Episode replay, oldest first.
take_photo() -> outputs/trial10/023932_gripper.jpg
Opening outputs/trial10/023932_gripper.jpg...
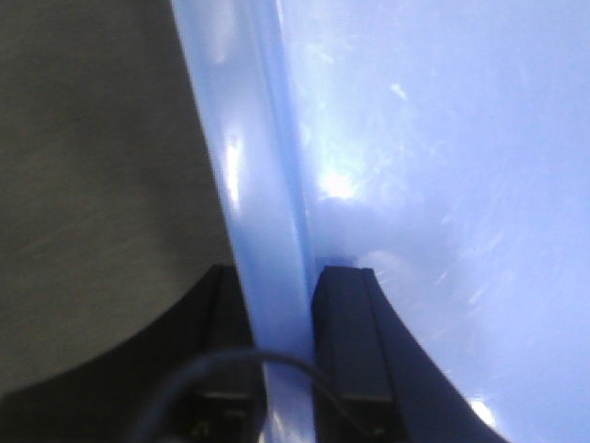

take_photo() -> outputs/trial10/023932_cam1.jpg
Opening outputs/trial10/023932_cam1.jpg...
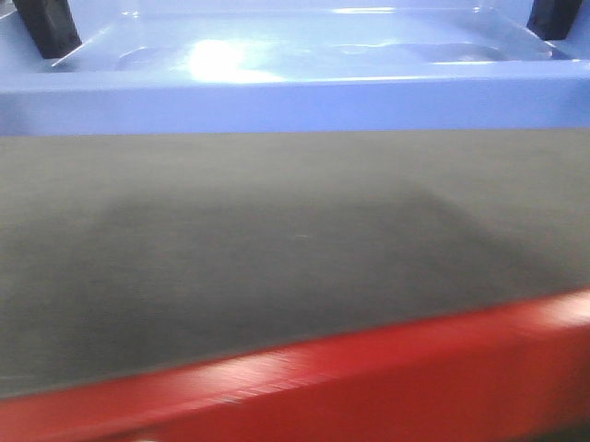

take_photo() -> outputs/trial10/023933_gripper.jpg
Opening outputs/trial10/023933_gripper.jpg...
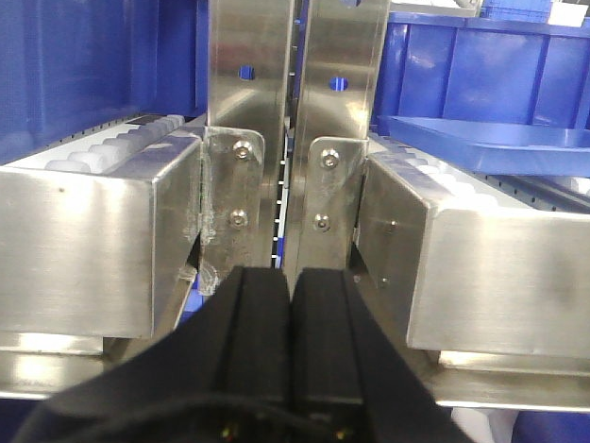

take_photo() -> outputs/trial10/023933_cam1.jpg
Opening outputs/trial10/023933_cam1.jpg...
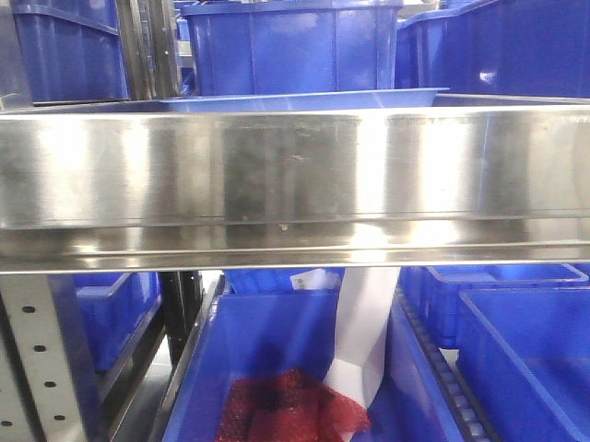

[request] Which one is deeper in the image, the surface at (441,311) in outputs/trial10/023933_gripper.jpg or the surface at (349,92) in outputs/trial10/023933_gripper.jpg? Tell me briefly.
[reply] That's the surface at (349,92) in outputs/trial10/023933_gripper.jpg.
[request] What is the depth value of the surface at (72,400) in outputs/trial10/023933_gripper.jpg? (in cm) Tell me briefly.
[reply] It's about 6.2 centimetres away.
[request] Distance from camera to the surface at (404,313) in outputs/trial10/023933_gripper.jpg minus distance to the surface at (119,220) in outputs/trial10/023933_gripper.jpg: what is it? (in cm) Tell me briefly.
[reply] 3.6 centimetres, approximately.
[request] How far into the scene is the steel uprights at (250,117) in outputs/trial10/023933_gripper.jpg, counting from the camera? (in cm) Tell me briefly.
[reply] The depth is 29.1 centimetres.
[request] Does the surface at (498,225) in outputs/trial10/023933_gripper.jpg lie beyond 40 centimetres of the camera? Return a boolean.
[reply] false
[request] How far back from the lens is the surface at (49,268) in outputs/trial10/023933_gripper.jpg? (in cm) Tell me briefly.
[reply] Maybe 18.6 centimetres.
